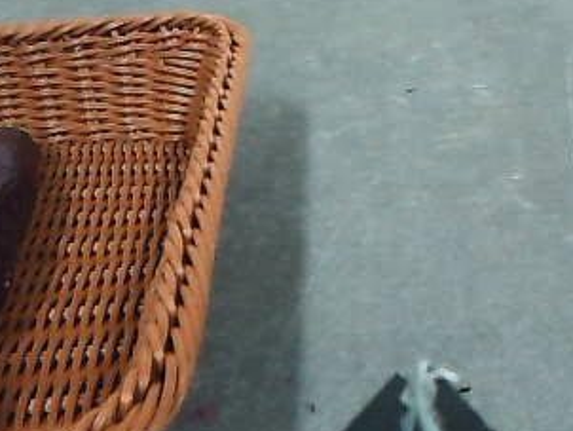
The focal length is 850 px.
> Quick one: how much further out is the spot at pixel (338,122) than the spot at pixel (471,388) (millimetres)? Number only.
174
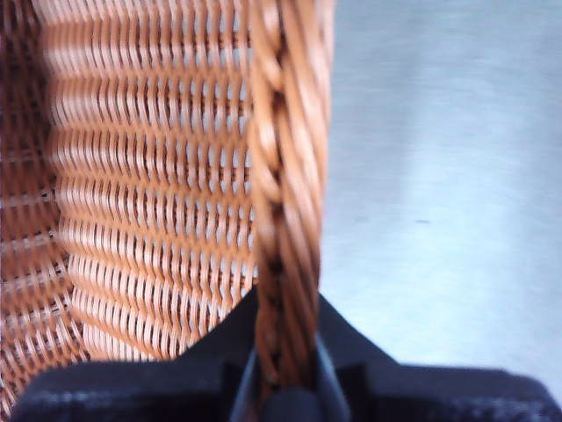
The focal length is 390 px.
> Quick one: how much further out is the spot at pixel (61,66) than the spot at pixel (283,21) (millimetres)? Number only.
136
